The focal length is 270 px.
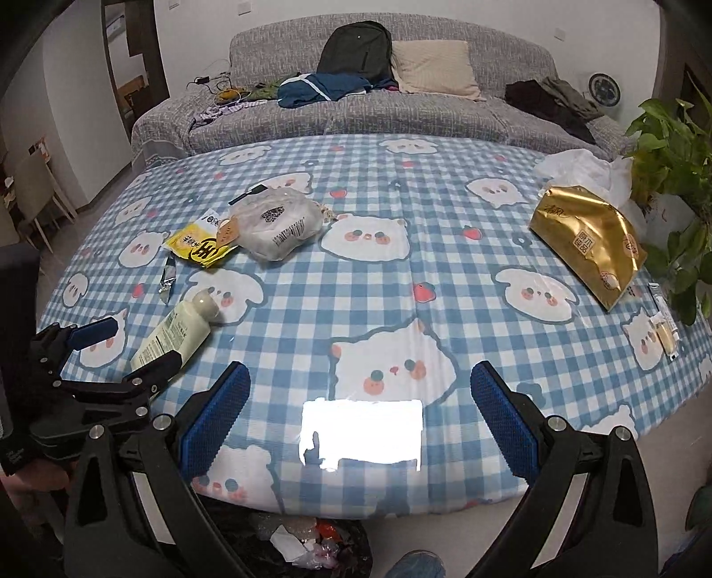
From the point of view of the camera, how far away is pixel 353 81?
0.946 m

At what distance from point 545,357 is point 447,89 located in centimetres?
128.3

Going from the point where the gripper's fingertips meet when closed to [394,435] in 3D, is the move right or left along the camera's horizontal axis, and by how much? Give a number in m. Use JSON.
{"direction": "right", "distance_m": 0.022}

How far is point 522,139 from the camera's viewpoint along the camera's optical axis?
0.807 metres

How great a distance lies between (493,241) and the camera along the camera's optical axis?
0.299 metres

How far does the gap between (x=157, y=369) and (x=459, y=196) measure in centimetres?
39.4

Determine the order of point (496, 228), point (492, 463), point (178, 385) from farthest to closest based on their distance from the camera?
point (496, 228)
point (178, 385)
point (492, 463)

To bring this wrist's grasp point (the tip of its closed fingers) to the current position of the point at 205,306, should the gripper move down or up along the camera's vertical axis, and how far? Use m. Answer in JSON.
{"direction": "up", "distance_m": 0.022}

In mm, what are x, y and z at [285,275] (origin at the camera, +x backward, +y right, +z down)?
(-270, -78, -14)

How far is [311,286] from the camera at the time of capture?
0.261 m

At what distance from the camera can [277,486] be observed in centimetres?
15.1

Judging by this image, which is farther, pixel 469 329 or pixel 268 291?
pixel 268 291

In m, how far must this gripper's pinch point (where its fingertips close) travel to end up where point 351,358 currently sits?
0.089

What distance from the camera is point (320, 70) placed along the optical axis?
103.6 cm

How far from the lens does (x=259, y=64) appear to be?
3.382 feet

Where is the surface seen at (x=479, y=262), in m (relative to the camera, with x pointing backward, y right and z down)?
(-0.278, 0.125, -0.029)

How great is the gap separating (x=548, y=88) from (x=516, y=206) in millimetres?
1348

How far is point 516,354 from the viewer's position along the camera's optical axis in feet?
0.692

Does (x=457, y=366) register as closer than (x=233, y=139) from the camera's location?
Yes

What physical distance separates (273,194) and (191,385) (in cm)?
23.8

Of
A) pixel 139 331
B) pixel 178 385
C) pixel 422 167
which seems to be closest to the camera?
pixel 178 385

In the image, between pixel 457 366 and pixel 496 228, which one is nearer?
pixel 457 366

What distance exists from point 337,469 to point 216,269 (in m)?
0.239

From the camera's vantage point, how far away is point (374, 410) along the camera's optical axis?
189 millimetres

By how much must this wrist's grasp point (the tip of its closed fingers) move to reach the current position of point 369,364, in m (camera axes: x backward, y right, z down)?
(-0.083, 0.004, 0.023)

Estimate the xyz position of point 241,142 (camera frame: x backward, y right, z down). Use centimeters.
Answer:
(-86.3, -46.3, -56.0)

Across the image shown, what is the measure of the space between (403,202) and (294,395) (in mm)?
266
